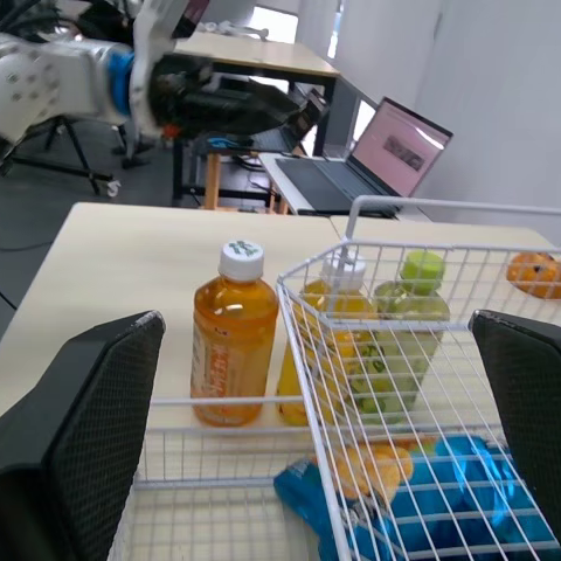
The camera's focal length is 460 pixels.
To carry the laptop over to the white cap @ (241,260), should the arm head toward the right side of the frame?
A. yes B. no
B
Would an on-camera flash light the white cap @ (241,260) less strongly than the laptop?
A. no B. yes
A
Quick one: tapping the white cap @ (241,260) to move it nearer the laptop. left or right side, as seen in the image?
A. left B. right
A
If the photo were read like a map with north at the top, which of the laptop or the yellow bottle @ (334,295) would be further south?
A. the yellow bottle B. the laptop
A
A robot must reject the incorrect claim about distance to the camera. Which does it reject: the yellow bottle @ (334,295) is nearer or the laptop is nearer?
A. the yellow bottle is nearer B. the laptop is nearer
B
